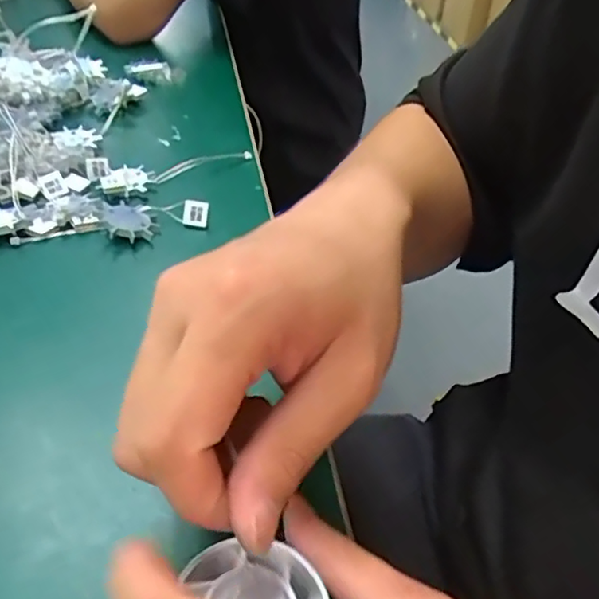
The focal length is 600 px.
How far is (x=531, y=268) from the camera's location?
0.316 metres

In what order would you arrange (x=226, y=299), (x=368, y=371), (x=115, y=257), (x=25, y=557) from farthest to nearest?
(x=115, y=257) → (x=25, y=557) → (x=368, y=371) → (x=226, y=299)

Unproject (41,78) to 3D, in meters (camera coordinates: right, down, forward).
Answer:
(-0.211, -0.179, 0.493)

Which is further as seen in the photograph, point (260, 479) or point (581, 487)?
point (581, 487)

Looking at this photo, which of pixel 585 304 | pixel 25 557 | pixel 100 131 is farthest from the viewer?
pixel 100 131

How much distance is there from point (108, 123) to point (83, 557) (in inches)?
14.75

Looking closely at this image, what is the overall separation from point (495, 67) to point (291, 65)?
0.528m

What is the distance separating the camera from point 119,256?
1.192 feet

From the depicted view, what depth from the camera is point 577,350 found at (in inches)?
11.27

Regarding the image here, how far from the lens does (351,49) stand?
35.78 inches

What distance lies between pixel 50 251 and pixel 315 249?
0.237 meters

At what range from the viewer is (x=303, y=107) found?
2.869 feet

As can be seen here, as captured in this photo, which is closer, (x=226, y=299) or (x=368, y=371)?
(x=226, y=299)

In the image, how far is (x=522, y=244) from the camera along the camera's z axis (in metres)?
0.325

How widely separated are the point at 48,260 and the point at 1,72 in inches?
8.42

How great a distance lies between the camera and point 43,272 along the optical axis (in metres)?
0.347

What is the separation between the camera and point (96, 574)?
21.2cm

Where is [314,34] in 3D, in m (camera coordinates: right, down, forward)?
(0.017, -0.344, 0.819)

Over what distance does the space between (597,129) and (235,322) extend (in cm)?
19.0

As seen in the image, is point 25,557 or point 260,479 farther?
point 25,557

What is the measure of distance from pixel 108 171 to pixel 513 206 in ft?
0.882

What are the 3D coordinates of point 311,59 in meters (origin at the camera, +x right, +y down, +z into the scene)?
(0.015, -0.320, 0.838)

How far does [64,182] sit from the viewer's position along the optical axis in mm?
406
